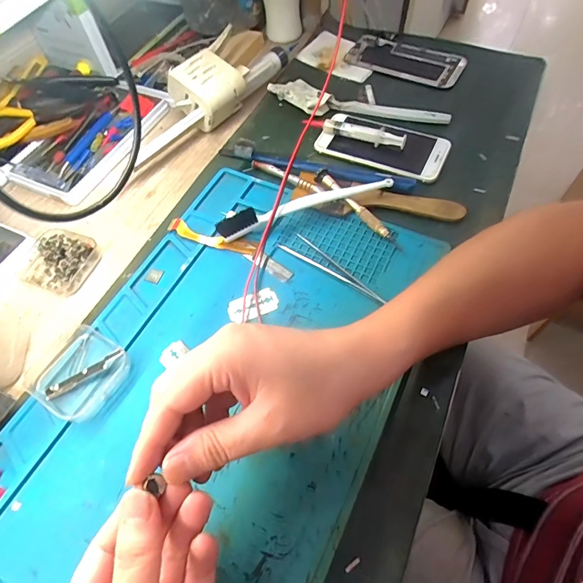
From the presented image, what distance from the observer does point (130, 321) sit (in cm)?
34.2

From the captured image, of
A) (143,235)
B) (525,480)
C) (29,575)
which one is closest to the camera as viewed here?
(29,575)

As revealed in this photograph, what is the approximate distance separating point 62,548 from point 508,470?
1.541 feet

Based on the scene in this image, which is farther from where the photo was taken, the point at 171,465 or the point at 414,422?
the point at 414,422

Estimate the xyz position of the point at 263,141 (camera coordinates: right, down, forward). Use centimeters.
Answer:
(-3.2, -17.2, 46.4)

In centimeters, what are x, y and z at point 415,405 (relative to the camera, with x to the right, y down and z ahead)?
(9.1, 8.4, 29.7)

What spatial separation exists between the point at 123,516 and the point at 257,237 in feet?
0.822

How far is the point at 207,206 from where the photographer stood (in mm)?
405

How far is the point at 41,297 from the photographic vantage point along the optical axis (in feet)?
1.196

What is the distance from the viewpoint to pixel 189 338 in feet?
1.095

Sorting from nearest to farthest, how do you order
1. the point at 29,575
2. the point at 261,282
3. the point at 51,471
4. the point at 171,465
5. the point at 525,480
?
the point at 171,465 → the point at 29,575 → the point at 51,471 → the point at 261,282 → the point at 525,480

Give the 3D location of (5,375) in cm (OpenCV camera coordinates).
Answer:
(-22.7, 6.6, 32.1)

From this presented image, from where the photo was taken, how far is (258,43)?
559 millimetres

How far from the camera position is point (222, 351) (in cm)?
20.6

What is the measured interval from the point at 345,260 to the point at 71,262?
25.5 centimetres

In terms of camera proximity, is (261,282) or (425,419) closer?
(425,419)

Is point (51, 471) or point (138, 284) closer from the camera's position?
point (51, 471)

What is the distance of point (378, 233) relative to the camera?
1.221 ft

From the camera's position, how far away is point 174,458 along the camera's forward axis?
0.669 feet

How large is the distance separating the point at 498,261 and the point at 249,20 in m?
0.487

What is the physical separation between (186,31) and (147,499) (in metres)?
0.589

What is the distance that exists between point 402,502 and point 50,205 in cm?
43.6

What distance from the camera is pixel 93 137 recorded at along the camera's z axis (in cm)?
48.0
